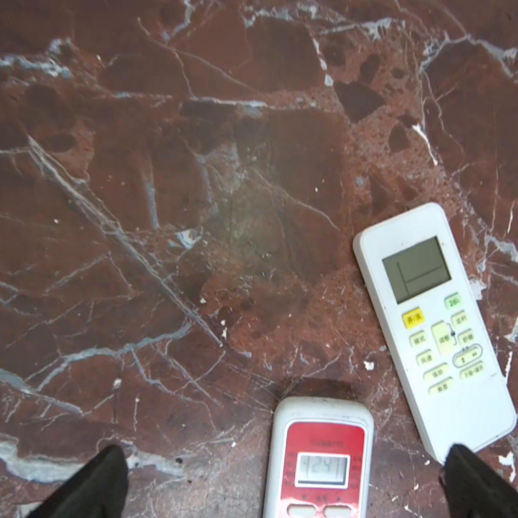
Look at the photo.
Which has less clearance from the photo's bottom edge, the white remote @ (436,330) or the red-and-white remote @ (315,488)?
The red-and-white remote.
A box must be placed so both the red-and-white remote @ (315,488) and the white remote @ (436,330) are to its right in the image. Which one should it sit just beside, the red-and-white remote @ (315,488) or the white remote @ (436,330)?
The red-and-white remote.
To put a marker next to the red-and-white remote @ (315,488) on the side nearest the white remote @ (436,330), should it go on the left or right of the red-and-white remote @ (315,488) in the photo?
Right.
